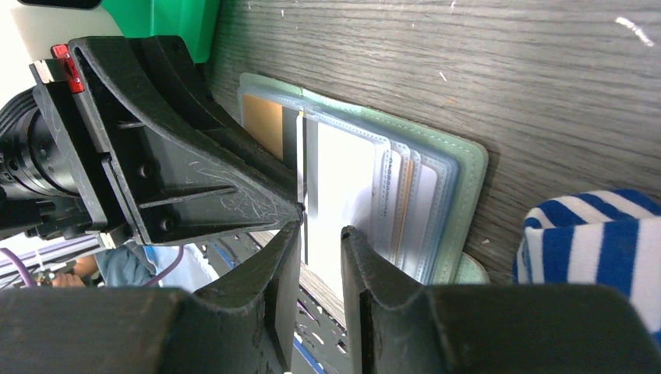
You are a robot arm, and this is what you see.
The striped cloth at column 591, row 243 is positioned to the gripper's right.
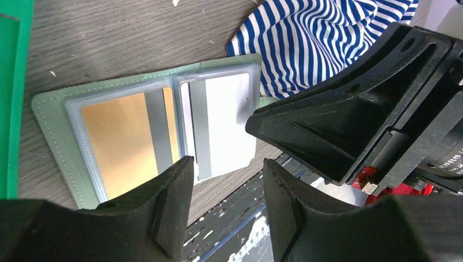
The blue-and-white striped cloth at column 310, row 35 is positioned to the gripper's right.
